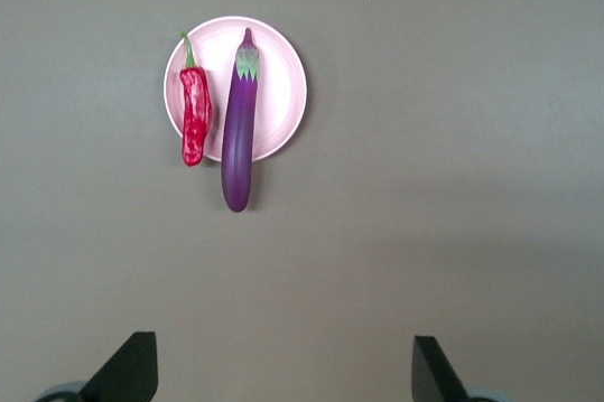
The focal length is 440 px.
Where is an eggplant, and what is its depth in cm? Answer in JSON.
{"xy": [238, 133], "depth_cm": 57.7}
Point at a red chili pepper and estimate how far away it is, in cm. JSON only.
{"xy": [198, 108], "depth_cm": 58.3}
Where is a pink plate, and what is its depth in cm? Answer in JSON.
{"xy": [215, 40], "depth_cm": 60.6}
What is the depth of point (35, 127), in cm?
63.7
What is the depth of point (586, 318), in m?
0.66
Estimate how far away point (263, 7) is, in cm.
60.7
